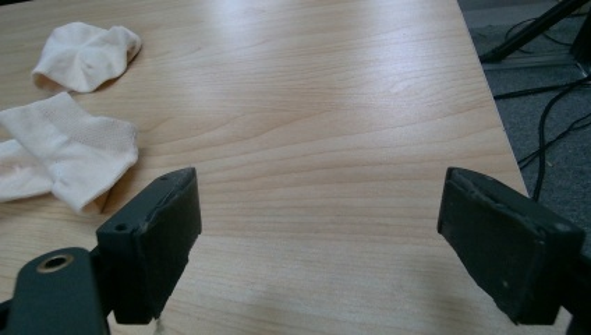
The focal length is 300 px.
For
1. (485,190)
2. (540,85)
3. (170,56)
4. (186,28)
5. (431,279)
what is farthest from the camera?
(540,85)

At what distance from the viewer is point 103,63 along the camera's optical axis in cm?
26.1

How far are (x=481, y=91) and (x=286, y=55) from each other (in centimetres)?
13.6

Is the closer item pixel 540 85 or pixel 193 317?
pixel 193 317

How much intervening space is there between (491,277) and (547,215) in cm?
2.0

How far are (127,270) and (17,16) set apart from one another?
65.5 centimetres

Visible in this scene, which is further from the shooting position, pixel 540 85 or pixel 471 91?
pixel 540 85

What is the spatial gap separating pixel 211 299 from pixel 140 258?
0.216 feet

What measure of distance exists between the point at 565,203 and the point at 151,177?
0.863 metres

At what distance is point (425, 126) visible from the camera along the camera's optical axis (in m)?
0.157

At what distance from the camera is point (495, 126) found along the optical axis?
0.483 ft

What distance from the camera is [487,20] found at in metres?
1.162

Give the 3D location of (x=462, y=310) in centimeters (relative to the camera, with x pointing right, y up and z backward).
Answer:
(5.6, -4.8, -10.0)

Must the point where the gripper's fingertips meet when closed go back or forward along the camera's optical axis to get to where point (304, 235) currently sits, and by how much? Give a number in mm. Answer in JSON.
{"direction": "forward", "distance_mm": 18}

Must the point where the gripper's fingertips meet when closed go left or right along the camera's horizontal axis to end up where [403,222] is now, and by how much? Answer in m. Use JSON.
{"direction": "right", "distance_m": 0.036}

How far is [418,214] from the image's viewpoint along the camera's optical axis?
126 mm

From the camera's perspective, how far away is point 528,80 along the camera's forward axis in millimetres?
938

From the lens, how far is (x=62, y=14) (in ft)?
1.467

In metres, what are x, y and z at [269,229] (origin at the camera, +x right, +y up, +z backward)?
(-0.011, -0.028, -0.136)

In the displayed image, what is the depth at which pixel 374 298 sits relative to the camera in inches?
4.27

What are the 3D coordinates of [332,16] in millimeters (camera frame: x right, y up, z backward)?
(32, 130, -261)

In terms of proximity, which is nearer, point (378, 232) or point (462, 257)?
point (462, 257)

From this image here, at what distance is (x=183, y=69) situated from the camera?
0.253 meters

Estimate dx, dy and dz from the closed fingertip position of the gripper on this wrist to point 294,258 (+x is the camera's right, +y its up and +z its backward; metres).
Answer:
(-0.009, -0.031, -0.012)

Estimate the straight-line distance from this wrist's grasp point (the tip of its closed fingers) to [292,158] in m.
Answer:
0.051

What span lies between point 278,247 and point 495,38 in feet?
4.278

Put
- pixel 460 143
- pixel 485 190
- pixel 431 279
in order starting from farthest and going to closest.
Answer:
1. pixel 460 143
2. pixel 431 279
3. pixel 485 190
